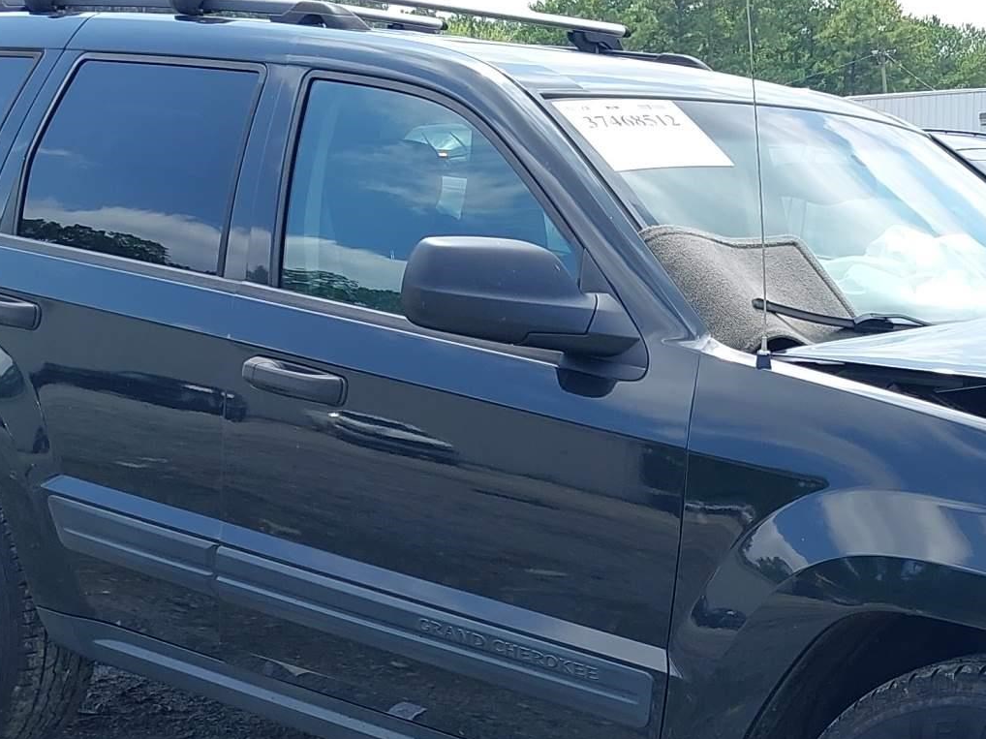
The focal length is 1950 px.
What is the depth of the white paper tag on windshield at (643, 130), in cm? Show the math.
Opposite edges: (554, 103), (732, 163)
Actual size: about 40.7 cm
Size in the image = sqrt((732 - 554)^2 + (163 - 103)^2) = 188 px
Depth = focal length * actual size / size in the image = 1950 * 40.7 / 188 = 422.2 cm
